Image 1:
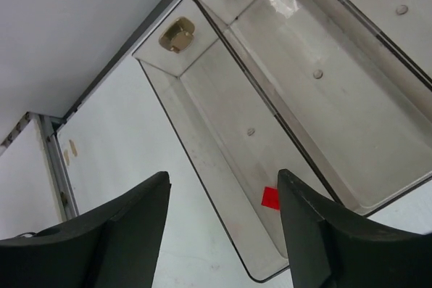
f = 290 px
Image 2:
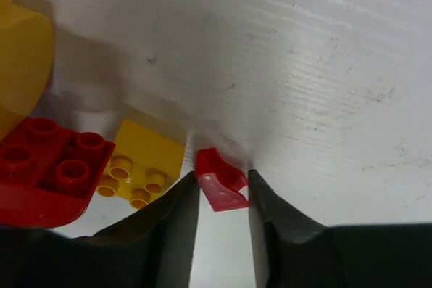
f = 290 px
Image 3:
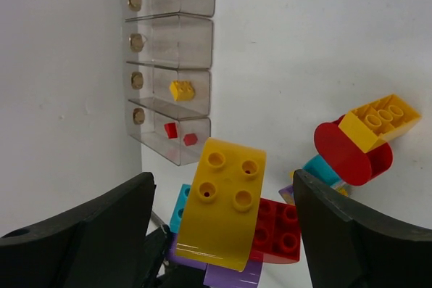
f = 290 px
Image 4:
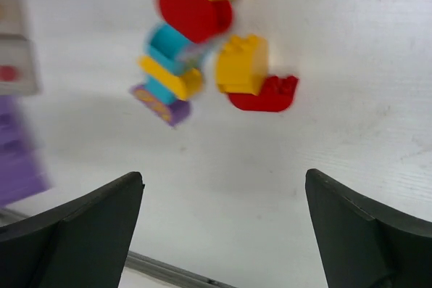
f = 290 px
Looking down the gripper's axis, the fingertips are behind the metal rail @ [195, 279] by 0.025 meters.
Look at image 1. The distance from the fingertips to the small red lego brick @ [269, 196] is 0.096 meters.
